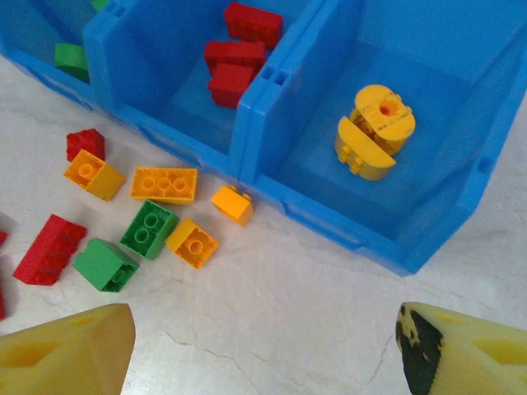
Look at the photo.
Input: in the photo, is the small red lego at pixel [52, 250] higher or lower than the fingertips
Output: higher
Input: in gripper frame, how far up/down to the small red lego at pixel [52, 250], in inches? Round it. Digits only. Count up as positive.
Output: -4
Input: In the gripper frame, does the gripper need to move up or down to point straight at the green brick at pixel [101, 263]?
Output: down
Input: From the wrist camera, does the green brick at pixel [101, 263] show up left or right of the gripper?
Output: left
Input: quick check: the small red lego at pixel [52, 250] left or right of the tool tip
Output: left
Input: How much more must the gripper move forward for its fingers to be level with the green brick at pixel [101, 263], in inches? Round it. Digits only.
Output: 6
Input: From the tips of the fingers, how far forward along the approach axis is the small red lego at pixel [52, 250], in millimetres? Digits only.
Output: 176
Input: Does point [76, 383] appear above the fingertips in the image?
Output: no
